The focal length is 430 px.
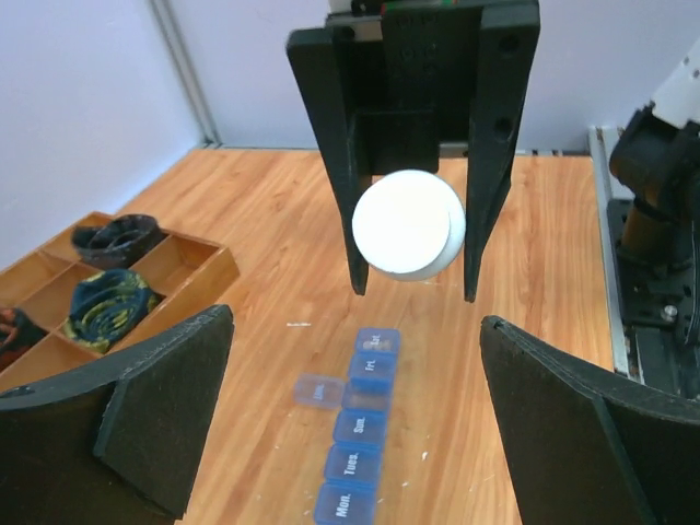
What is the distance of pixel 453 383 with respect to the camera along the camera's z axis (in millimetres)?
370

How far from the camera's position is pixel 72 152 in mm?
648

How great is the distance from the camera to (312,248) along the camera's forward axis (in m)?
0.543

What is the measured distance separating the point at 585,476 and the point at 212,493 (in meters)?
0.323

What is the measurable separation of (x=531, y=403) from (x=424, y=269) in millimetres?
77

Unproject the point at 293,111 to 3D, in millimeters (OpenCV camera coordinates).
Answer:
(-123, -302, 829)

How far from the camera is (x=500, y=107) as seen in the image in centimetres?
17.5

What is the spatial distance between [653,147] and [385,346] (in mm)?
282

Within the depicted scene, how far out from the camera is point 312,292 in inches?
18.99

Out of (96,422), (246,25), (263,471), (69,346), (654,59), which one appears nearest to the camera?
(96,422)

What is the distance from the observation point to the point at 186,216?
654 mm

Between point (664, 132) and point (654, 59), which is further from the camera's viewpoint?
point (654, 59)

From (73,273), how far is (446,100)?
0.497 m

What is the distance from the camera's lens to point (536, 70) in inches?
25.34

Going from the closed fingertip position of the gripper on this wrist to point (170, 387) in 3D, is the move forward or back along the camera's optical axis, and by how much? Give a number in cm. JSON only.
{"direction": "back", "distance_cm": 4.7}

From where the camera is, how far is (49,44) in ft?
1.972

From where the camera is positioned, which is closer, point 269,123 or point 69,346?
point 69,346

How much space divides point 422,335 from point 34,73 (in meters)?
0.635

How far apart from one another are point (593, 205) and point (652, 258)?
0.132m

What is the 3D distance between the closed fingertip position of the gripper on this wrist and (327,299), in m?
0.324

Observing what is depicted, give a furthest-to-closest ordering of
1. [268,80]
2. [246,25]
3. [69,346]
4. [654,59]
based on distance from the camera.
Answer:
[268,80] → [246,25] → [654,59] → [69,346]

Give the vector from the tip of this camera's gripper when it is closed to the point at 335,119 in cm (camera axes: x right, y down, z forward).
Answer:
(-0.9, -8.4, 4.2)

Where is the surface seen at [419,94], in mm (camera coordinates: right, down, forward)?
(29, -80, 199)

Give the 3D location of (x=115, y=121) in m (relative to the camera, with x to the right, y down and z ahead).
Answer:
(-0.406, -0.243, 0.711)

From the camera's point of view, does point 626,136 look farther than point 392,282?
No

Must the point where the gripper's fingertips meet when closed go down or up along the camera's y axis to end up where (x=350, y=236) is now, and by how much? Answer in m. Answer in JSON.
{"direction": "up", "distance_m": 0.033}

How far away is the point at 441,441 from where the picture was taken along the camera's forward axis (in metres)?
0.333
